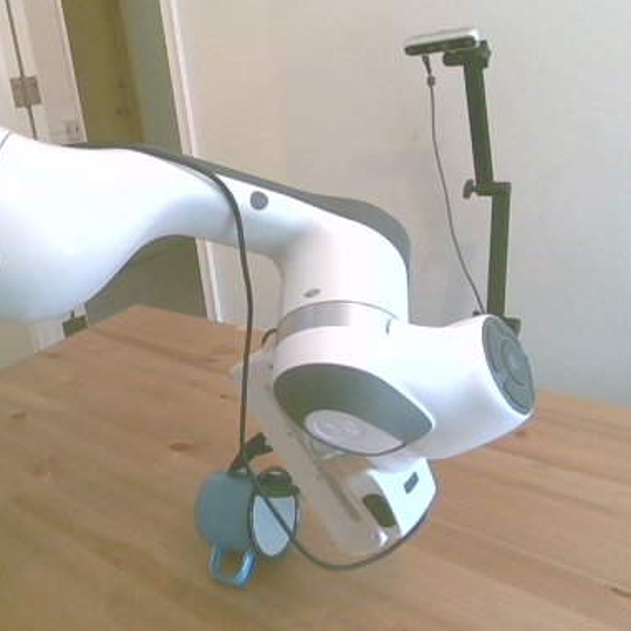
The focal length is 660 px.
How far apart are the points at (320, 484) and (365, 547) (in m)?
0.06
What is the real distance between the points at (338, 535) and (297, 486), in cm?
5.5
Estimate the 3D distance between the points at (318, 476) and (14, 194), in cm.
38.0
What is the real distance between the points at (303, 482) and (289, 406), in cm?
19.4
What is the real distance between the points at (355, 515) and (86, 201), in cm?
37.6
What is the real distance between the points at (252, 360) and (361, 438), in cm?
17.4
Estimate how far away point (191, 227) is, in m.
0.47
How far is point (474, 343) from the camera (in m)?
0.43
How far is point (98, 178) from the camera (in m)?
0.39
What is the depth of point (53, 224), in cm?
35.4
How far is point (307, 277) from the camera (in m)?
0.46
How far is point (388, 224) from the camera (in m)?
0.49
